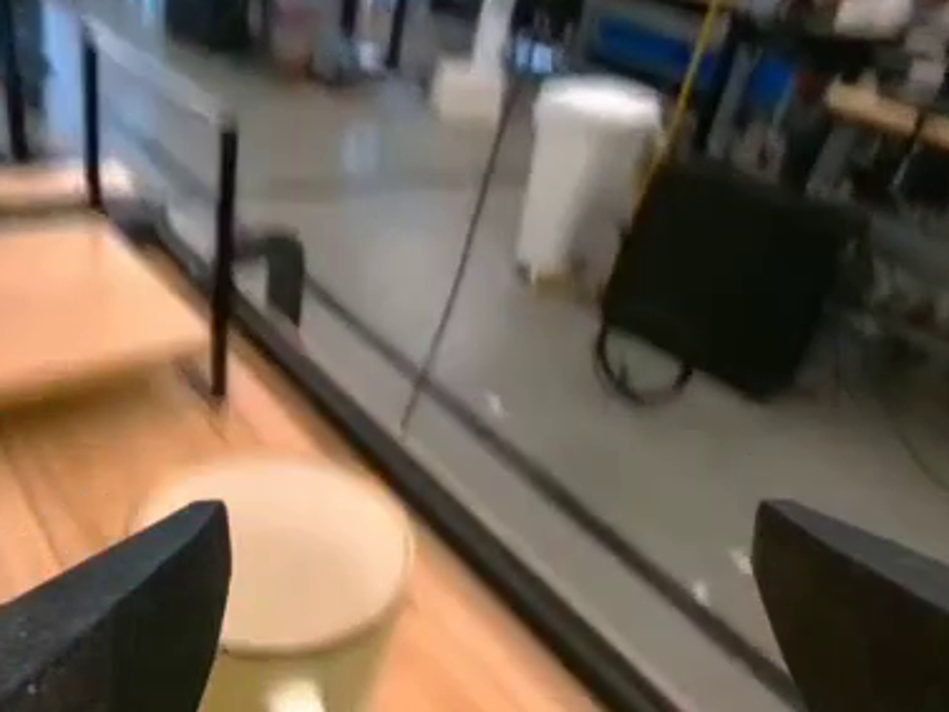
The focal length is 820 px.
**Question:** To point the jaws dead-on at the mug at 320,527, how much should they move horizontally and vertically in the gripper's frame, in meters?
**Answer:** It's 0.045 m to the left and 0.084 m down.

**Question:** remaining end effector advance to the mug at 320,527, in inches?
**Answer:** 5.7 in more.

